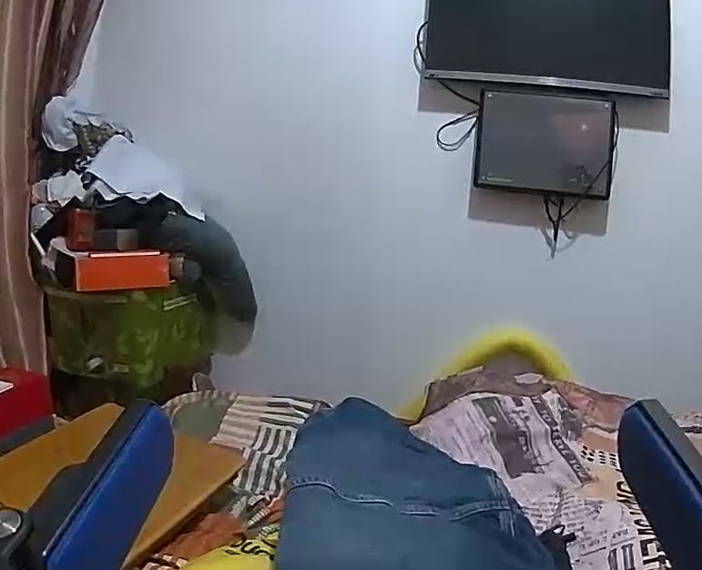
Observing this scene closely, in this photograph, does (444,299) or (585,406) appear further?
(444,299)

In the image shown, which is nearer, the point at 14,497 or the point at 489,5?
the point at 14,497

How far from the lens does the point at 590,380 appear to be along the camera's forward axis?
161.0cm

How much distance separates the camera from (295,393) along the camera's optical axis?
1.91 m

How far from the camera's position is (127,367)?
155.2 centimetres

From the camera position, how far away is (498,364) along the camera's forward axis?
1691mm

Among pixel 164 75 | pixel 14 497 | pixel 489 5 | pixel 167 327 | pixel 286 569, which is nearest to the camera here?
pixel 286 569

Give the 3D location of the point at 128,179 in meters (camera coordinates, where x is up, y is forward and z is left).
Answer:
(0.308, 1.582, 0.677)

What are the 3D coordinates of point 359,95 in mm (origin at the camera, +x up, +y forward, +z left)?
(596, 1693, -21)

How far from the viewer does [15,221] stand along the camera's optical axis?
1.58m

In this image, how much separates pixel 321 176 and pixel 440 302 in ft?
1.80

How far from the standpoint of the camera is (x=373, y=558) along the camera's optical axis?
1.333ft

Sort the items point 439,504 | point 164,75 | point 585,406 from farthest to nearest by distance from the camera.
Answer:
1. point 164,75
2. point 585,406
3. point 439,504

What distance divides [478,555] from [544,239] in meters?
1.30

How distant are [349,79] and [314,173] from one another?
0.32 meters

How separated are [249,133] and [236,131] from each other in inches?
2.00

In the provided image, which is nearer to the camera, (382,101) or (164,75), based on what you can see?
(382,101)

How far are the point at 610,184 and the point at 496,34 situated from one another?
1.822ft

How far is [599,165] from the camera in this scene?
1.43 m

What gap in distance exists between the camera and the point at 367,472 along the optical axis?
52.8 centimetres

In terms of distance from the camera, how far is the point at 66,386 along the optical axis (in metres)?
1.69

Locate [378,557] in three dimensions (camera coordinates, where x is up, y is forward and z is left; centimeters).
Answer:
(-21.7, 40.7, -1.8)

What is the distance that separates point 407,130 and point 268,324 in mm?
796
